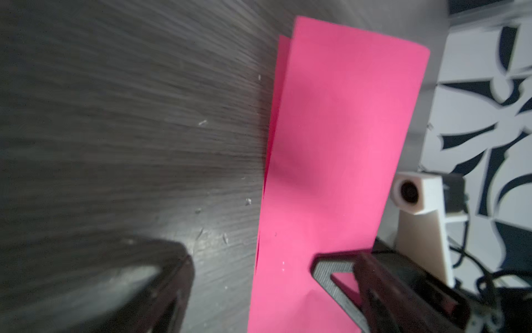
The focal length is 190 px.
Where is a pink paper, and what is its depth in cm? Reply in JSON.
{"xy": [353, 78], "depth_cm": 11.2}
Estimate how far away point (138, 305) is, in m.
0.063
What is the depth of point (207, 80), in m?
0.088
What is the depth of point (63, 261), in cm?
6.5
